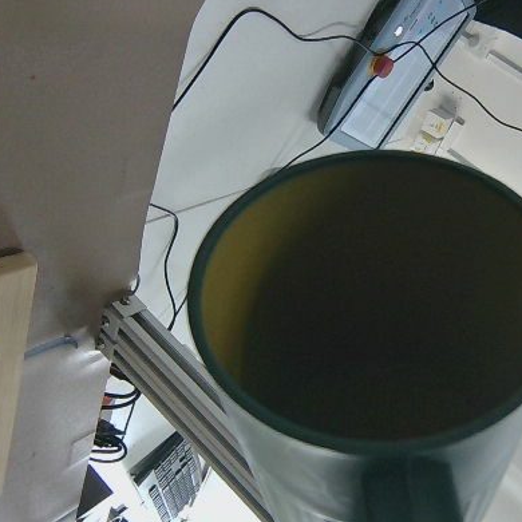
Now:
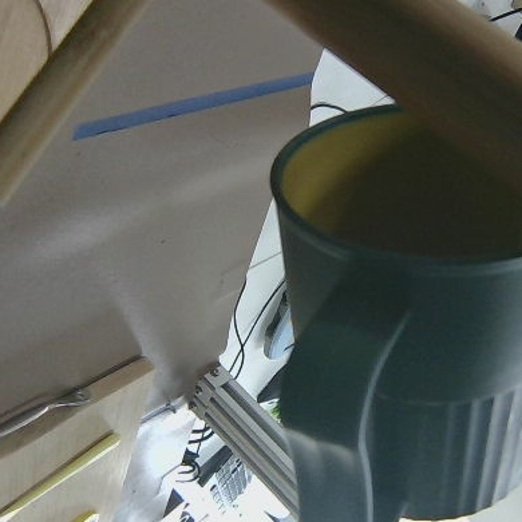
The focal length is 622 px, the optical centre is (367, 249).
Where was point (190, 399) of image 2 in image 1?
[96, 334]
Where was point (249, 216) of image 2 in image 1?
[152, 81]
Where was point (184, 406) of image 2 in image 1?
[88, 342]
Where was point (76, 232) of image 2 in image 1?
out of view
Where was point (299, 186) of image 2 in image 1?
moved
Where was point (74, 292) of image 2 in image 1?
out of view
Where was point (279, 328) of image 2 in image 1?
hidden
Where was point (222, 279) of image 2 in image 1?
[124, 166]
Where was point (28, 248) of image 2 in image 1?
out of view
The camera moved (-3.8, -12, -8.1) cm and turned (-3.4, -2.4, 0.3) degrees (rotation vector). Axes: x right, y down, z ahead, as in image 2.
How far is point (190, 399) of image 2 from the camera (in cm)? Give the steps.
Match in image 1: (96, 334)
Lens distortion: small
Corrected for the turn = (96, 334) rotated by (3.4, 2.4, -0.3) degrees = (128, 297)
Disparity in y = 297 - 399 = -102 px
Pixels from centre = 297 - 249 = 48 px
Depth = (focal length * move down - pixels from centre * move ahead) / disparity = (622 * (-12) - 48 * (-8.1)) / (-102) = (-7464 - (-388.8)) / (-102) = -7075.2 / (-102) = 69.4 cm
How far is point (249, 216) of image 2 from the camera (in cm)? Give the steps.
Match in image 1: (152, 81)
Lens distortion: small
Corrected for the turn = (152, 81) rotated by (3.4, 2.4, -0.3) degrees = (176, 44)
Disparity in y = 44 - 216 = -172 px
Pixels from centre = 44 - 249 = -205 px
Depth = (focal length * move down - pixels from centre * move ahead) / disparity = (622 * (-12) - (-205) * (-8.1)) / (-172) = (-7464 - 1660.5) / (-172) = -9124.5 / (-172) = 53.0 cm
